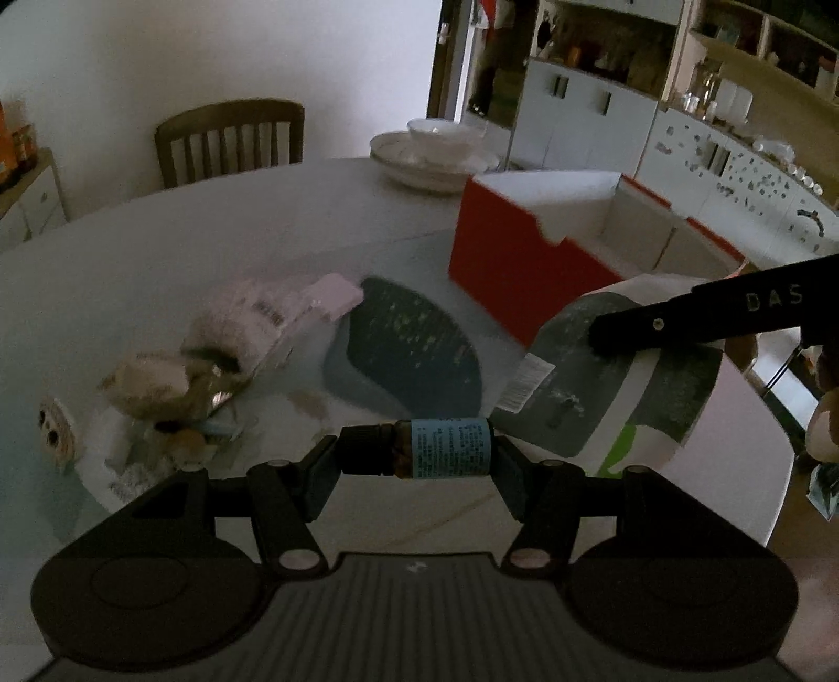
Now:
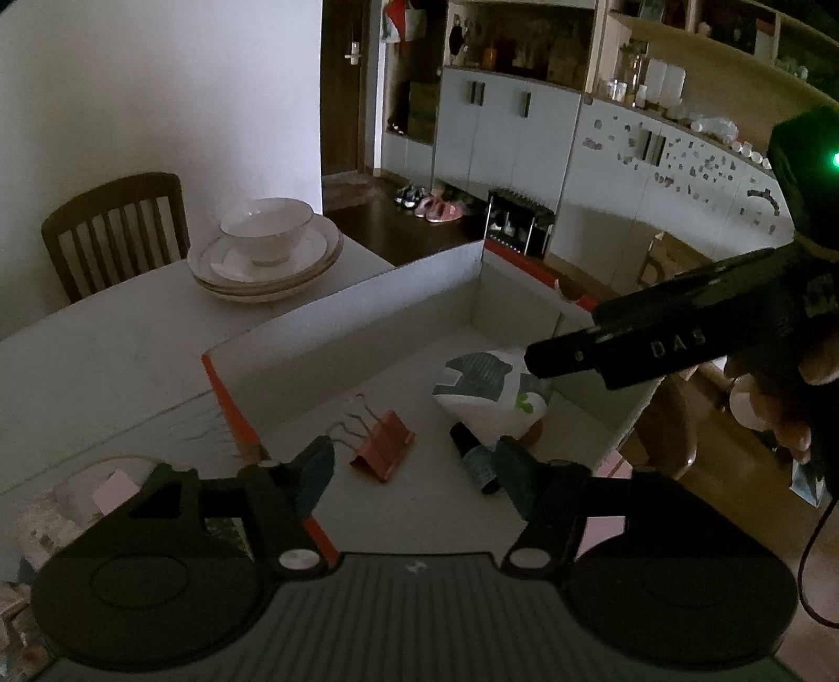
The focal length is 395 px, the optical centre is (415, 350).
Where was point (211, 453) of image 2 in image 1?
[420, 274]
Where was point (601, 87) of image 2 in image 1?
[676, 97]
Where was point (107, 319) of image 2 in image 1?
[276, 185]
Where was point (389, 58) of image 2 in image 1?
[477, 43]
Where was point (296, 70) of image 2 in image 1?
[416, 35]
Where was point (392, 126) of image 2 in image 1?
[473, 107]
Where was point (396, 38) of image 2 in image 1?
[485, 25]
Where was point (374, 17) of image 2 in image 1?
[466, 2]
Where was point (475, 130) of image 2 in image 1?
[555, 120]
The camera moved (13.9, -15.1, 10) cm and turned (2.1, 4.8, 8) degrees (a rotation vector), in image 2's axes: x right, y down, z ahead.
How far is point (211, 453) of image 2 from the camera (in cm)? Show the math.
In image 1: (420, 274)
Lens distortion: too large to triangulate
Estimated depth ≈ 30.2 cm
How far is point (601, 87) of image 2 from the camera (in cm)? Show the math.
In image 1: (676, 97)
Lens distortion: too large to triangulate
Estimated depth ≈ 143.0 cm
